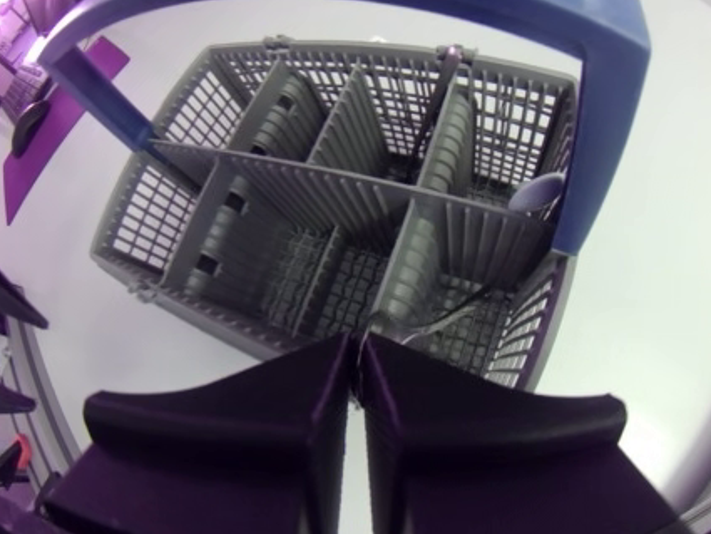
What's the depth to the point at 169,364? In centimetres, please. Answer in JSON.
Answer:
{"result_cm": 27.7}
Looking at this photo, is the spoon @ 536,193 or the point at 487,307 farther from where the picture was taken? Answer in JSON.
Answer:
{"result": "point at 487,307"}
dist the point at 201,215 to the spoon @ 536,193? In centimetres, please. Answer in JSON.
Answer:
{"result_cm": 14.9}
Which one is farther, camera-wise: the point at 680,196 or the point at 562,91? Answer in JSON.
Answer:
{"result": "point at 680,196"}
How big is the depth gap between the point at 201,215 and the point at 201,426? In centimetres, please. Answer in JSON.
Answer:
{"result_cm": 13.4}
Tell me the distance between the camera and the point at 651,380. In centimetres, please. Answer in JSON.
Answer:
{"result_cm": 18.4}
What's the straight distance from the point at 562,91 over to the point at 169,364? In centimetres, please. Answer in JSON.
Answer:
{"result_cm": 32.1}
